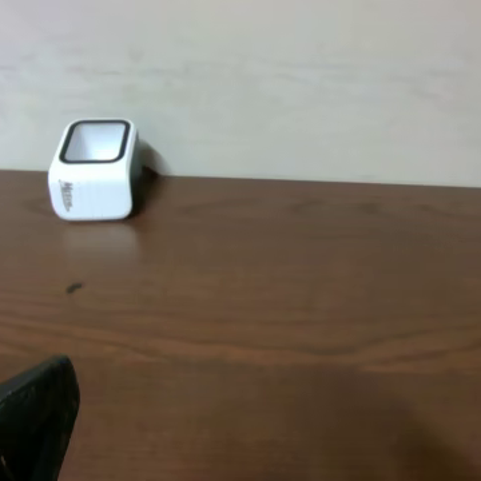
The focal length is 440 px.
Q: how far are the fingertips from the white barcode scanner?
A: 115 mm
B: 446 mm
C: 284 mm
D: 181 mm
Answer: B
